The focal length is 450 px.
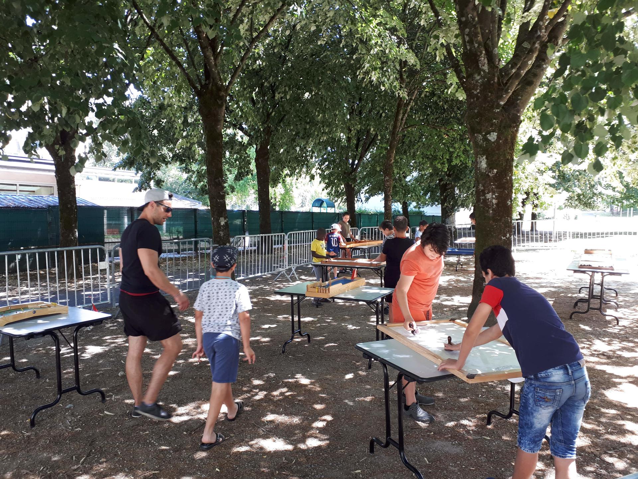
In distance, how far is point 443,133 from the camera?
1898cm

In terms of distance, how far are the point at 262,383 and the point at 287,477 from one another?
6.10 ft

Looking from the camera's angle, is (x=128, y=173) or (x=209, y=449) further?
(x=128, y=173)

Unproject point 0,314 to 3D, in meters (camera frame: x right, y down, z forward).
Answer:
(-3.32, 0.78, 4.70)

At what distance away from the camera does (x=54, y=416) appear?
436 cm

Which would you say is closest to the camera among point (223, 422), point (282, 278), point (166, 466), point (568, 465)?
point (568, 465)

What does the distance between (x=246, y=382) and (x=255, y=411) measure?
0.79m

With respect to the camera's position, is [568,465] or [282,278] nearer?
[568,465]

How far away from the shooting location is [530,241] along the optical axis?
26.2 metres

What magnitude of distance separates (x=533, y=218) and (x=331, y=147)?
1083 inches

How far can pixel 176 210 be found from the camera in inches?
770

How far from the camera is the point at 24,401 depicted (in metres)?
4.70

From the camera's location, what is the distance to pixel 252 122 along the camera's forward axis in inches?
593

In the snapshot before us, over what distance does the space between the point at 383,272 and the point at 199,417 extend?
27.0 ft

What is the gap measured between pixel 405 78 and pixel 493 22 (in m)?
8.96

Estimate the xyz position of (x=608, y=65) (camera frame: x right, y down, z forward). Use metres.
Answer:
(1.58, -0.95, 2.45)

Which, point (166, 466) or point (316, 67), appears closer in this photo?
point (166, 466)

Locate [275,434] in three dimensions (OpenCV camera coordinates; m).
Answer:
(-0.38, 1.73, 4.00)

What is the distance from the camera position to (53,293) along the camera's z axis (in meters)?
11.1

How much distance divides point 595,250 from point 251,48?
9010 millimetres

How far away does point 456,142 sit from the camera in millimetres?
19328

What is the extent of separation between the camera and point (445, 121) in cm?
1906

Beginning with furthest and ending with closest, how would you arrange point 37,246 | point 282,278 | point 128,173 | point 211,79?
point 128,173 > point 37,246 > point 282,278 > point 211,79
